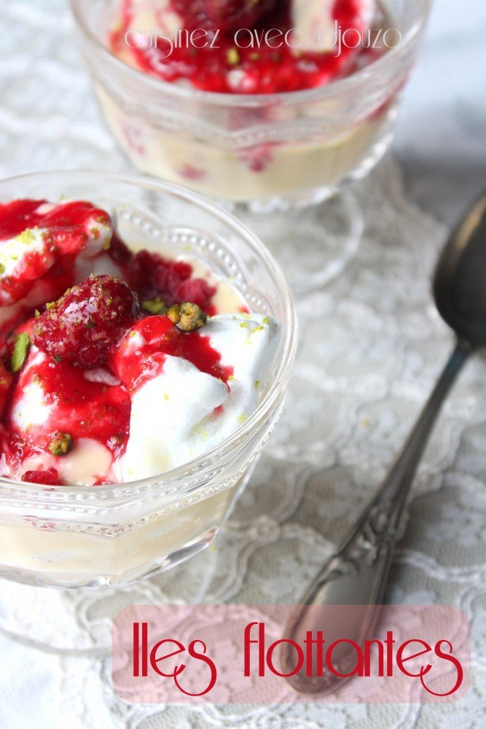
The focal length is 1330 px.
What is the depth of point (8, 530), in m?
0.287
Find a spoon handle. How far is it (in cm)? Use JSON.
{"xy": [370, 539], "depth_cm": 34.3}
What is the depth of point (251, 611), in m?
0.341
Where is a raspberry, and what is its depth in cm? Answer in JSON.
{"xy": [87, 321], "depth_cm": 28.2}
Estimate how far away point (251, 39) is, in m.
0.383
